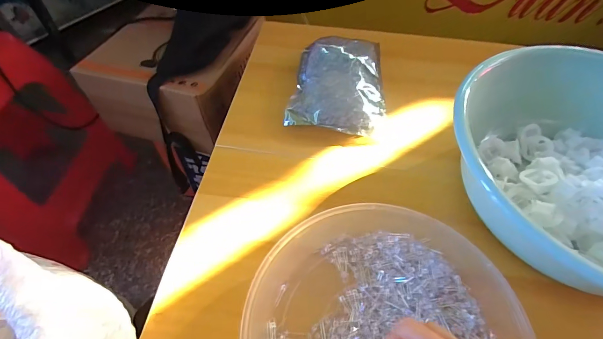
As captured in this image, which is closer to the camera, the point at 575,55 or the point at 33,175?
the point at 575,55

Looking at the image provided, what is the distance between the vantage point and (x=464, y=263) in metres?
0.313

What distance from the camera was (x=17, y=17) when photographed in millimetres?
1142

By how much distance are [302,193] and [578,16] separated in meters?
0.936

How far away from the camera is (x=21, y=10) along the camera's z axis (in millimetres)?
1134

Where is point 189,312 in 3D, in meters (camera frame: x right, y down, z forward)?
(-0.104, 0.133, 0.310)

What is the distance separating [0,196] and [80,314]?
543 mm

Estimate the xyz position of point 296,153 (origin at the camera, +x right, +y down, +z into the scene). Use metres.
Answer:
(-0.006, -0.021, 0.423)

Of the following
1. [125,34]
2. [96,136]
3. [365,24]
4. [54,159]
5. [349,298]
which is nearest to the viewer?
[349,298]

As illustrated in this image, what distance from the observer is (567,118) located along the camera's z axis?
41.9cm

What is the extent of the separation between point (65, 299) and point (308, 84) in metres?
0.348

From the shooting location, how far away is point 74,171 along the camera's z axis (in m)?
0.786

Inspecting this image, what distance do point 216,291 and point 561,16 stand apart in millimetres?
1041

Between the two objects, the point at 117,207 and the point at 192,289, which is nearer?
the point at 192,289

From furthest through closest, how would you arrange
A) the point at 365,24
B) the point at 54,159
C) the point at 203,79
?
the point at 54,159, the point at 365,24, the point at 203,79

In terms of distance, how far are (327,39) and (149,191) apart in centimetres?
76.7

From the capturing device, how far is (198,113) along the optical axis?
579 mm

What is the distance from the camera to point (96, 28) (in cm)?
130.7

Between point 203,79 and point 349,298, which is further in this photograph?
point 203,79

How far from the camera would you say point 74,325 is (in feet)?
0.708

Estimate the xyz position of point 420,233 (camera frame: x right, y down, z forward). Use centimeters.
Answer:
(11.9, 6.4, 33.0)

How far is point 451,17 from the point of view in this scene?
880 millimetres
